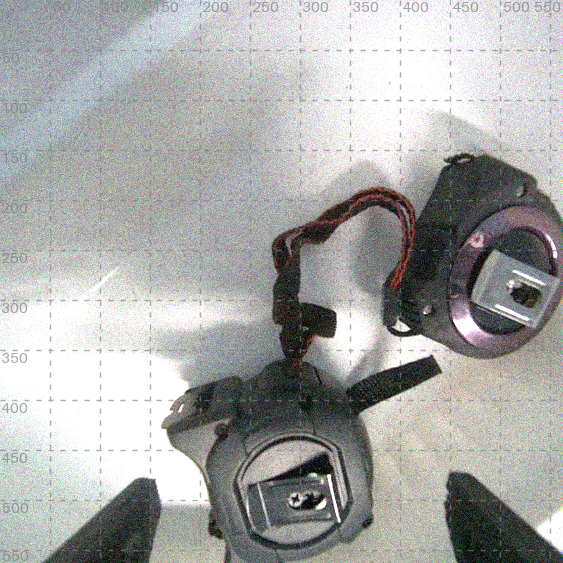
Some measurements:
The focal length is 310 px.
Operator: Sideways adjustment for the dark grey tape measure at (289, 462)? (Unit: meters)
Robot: Something like 0.004 meters to the left.
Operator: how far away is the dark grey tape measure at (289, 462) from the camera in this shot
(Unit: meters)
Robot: Its depth is about 0.109 meters.
